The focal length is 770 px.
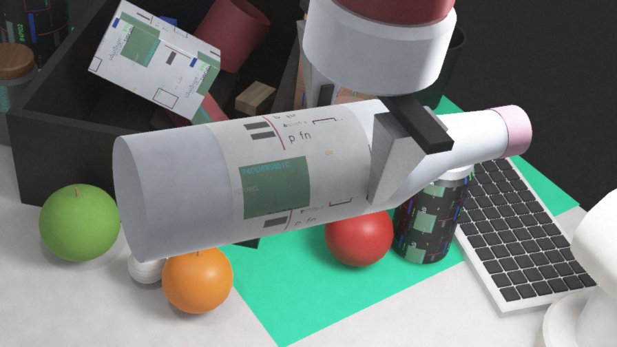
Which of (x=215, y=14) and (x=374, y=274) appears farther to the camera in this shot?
(x=215, y=14)

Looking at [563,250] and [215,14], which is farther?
[215,14]

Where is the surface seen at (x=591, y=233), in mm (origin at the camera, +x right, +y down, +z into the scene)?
(243, 52, 660)

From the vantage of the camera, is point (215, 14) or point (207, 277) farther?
point (215, 14)

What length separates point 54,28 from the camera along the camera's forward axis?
0.931 metres

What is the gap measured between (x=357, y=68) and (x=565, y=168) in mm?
1908

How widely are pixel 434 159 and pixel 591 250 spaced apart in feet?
1.047

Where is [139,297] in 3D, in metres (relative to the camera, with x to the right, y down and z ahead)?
(-0.165, 0.121, 0.753)

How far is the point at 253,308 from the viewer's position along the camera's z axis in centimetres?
75.8

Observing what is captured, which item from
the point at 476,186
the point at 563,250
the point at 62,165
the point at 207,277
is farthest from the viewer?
the point at 476,186

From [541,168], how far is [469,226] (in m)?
1.329

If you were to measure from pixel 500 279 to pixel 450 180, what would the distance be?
5.14 inches

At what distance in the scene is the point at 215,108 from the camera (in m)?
0.920

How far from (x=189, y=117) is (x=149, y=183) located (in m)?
0.540

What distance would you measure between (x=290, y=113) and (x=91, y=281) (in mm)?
450

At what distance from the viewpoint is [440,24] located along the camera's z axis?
33.4 cm

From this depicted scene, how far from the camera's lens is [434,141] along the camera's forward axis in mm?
326

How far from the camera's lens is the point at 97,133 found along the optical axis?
0.750m

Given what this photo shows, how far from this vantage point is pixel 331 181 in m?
0.372

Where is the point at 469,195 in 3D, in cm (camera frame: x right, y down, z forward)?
(18.8, 2.5, 89.7)

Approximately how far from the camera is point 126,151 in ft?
1.140

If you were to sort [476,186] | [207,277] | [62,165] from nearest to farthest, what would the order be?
[207,277], [62,165], [476,186]

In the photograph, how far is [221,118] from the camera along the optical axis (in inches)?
35.88
